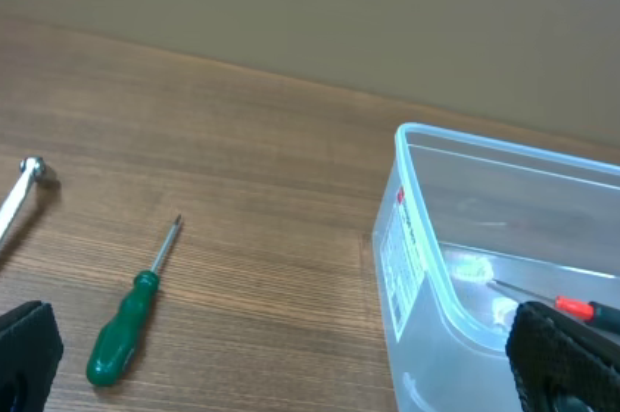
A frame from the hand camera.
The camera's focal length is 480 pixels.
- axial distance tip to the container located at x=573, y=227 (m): 0.244
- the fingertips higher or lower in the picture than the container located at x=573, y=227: lower
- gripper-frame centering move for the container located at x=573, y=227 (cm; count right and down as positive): 22.7, 14.5
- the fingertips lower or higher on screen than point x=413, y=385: higher
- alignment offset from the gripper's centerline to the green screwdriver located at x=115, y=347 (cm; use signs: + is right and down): -8.8, 12.4
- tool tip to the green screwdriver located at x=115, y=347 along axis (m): 0.105
